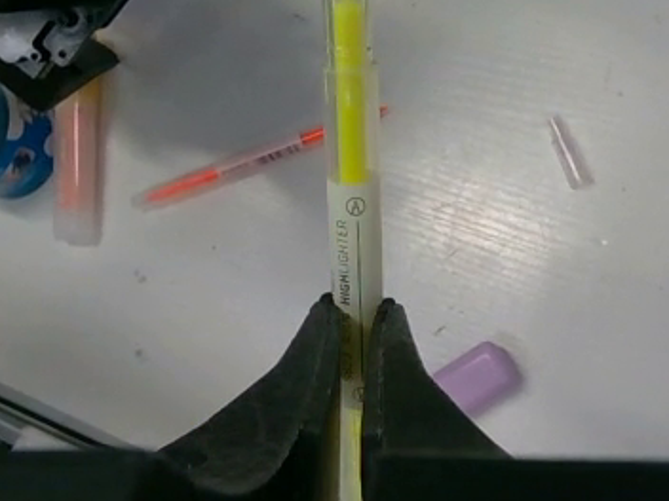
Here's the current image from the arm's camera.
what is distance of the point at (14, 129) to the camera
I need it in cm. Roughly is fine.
40
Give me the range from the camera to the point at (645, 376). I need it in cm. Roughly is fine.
31
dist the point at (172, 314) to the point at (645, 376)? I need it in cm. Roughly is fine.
23
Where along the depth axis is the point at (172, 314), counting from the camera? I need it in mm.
395
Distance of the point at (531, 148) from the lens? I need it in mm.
339
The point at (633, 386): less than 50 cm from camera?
yes
